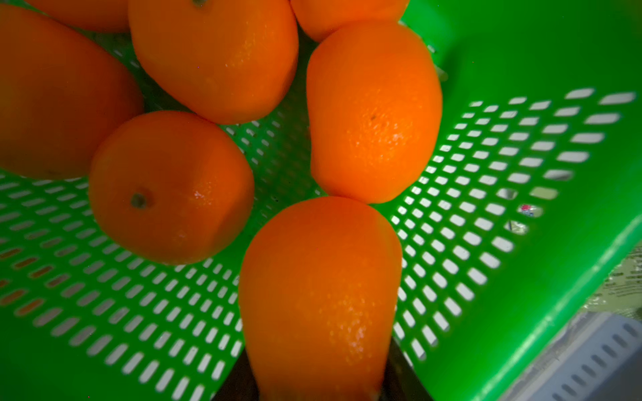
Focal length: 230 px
Question: The green tray at (117, 326) is fixed. To meet it, should the orange at (317, 294) go farther from the camera or closer to the camera? Reply with one of those two words. Answer in JSON.
Answer: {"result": "farther"}

Question: which direction should the gripper slide sideways so it gets closer to the green tray at (117, 326)? Answer in JSON.
Answer: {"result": "left"}

Question: which direction does the orange at (317, 294) need to be dragged to reach the green tray at (117, 326), right or left? Answer in JSON.
Answer: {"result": "left"}

Question: Quick question: up or down in the image to get the gripper away from the orange at (317, 294)? Answer in JSON.
Answer: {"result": "down"}

